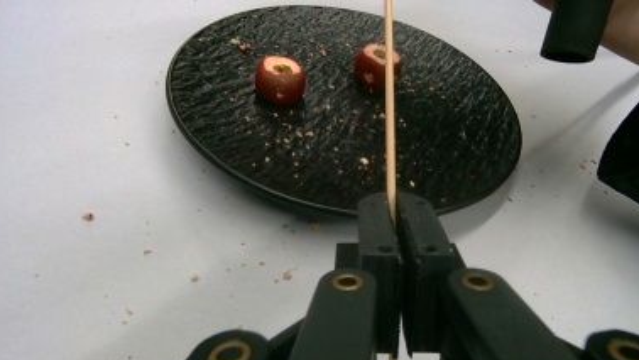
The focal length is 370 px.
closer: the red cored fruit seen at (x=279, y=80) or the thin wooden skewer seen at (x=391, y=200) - the thin wooden skewer
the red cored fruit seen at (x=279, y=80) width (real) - 2.8 cm
